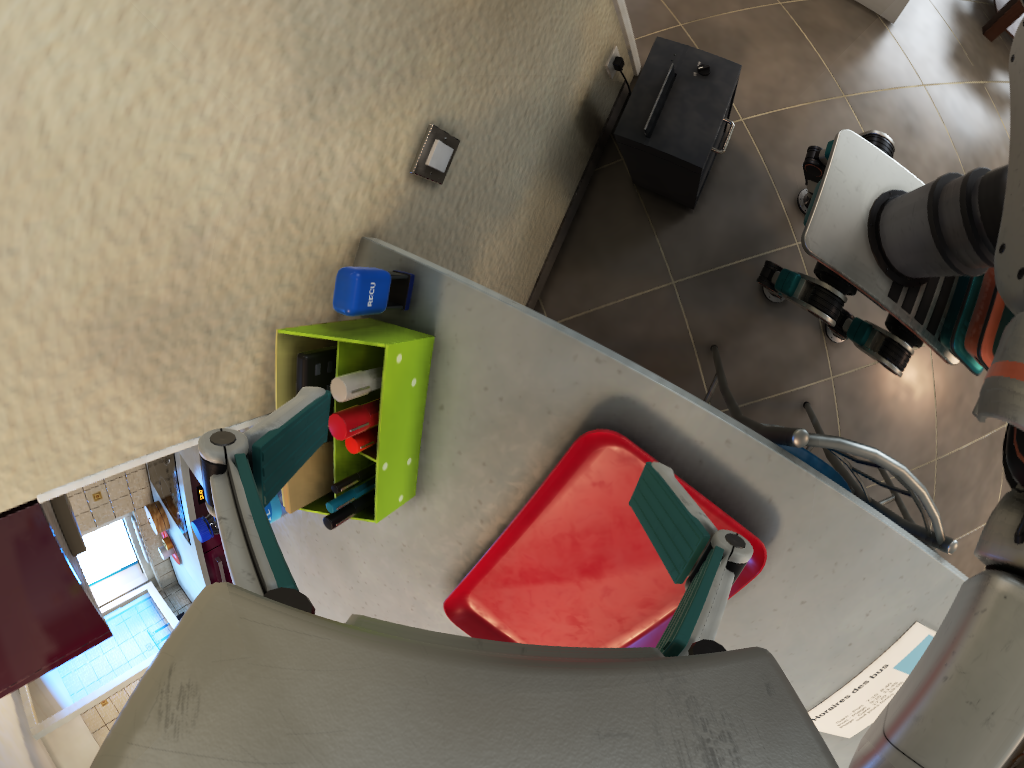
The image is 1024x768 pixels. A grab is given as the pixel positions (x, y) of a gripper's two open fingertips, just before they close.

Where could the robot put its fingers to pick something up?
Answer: [[360, 319], [364, 262]]

